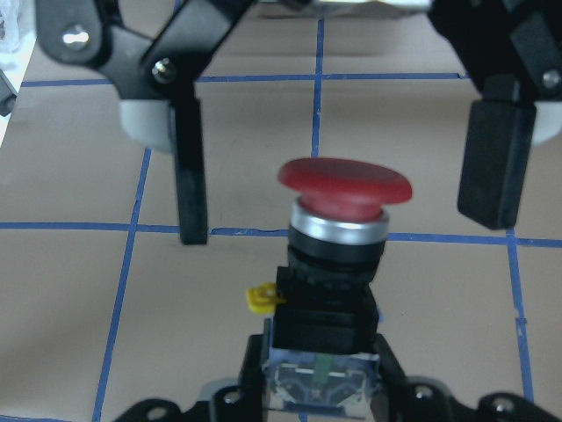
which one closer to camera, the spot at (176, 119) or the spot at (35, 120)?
spot at (176, 119)
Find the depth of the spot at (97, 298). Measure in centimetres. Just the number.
51.6
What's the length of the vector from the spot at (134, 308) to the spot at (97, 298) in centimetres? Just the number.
5.2
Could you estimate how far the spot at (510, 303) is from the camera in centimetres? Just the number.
46.4
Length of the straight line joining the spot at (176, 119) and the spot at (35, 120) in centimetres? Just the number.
62.9
